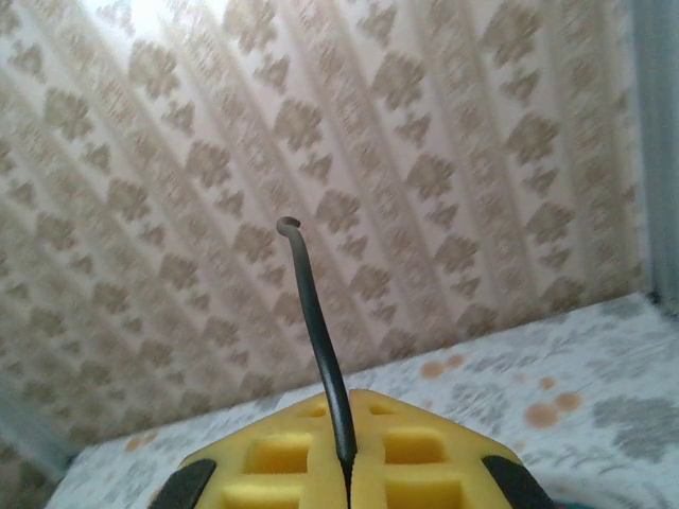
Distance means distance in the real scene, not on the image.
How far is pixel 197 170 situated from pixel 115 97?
5.38 inches

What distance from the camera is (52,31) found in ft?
1.65

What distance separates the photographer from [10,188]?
60.6 cm

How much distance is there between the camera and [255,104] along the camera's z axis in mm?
539

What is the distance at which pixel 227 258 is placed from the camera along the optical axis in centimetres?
65.5

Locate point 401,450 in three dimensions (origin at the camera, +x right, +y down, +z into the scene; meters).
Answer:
(0.010, 0.035, 0.073)

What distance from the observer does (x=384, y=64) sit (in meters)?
0.51

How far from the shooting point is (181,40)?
1.655 ft

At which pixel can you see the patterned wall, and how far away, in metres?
[447, 159], 0.567 metres

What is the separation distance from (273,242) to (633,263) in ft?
1.83

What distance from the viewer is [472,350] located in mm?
674

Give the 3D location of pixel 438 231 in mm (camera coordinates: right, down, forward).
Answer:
(144, -34, 620)

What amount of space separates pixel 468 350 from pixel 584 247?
9.39 inches

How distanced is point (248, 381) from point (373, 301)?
29.7 cm

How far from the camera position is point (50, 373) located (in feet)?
2.60

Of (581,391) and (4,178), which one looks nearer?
(581,391)

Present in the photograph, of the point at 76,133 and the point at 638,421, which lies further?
the point at 76,133

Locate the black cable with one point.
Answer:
(317, 339)

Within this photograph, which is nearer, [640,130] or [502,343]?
[640,130]
